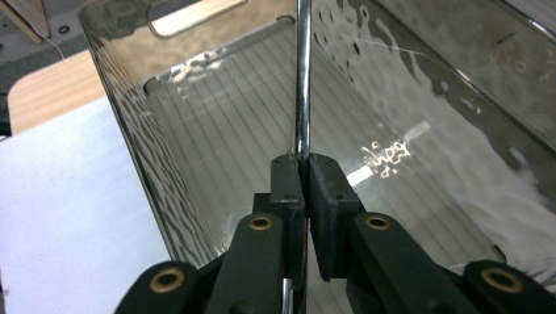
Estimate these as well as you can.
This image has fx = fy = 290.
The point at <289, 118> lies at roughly 22 centimetres from the camera.
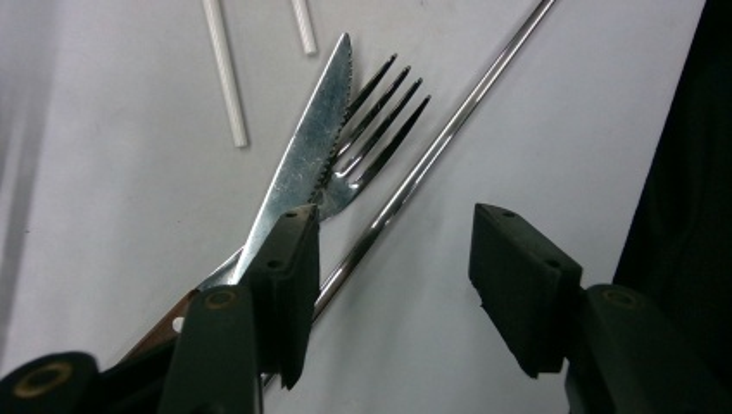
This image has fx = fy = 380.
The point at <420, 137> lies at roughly 13 centimetres from the camera.
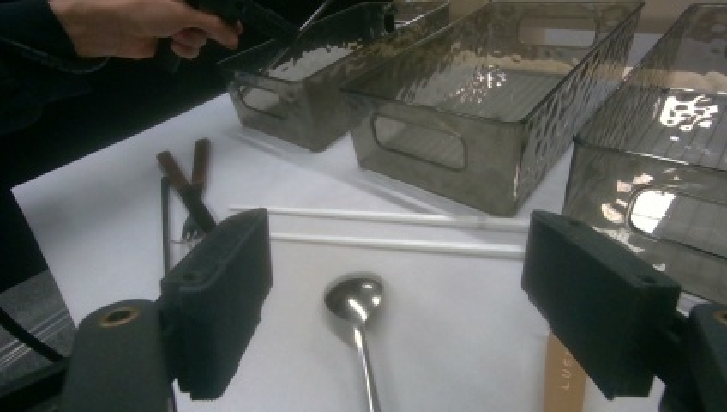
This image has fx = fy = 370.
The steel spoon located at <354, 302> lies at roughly 23 centimetres from the camera.
